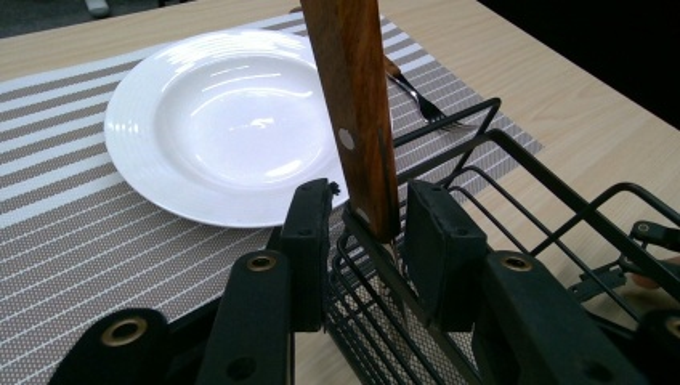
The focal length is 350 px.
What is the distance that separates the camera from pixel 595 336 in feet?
0.17

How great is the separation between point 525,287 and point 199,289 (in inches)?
7.91

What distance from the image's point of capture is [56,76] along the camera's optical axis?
1.003 feet

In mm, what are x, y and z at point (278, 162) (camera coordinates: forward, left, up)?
(272, 48, 23)

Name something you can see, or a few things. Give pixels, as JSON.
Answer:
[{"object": "knife", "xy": [353, 103]}]

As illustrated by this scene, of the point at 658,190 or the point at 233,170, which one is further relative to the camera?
the point at 658,190

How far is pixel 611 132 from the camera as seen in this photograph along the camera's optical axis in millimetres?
358

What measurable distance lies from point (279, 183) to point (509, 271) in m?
0.21

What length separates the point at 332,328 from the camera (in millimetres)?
195

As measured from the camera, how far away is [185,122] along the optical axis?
27.8 centimetres

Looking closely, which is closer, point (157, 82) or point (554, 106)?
point (157, 82)

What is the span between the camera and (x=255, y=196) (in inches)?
9.21

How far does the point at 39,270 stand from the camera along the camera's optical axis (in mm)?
211

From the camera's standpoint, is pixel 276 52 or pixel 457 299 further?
pixel 276 52

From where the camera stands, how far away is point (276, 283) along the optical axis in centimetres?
6.3

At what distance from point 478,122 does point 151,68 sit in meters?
0.29

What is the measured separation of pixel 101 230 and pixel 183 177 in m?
0.06

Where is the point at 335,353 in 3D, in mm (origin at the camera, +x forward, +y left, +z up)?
(206, 3, -96)
